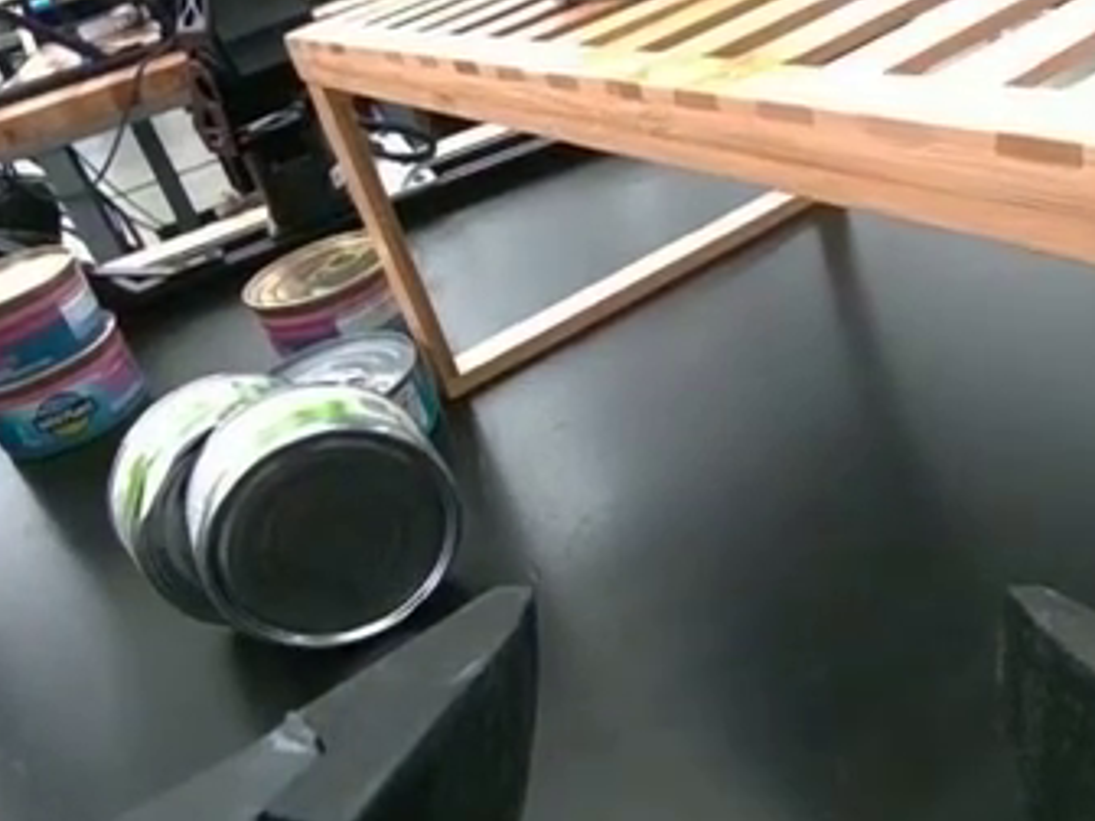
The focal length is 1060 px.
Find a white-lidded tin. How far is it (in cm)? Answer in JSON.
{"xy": [324, 509], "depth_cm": 33.8}
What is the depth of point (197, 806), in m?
0.064
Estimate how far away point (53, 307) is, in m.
0.525
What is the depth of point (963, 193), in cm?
16.2
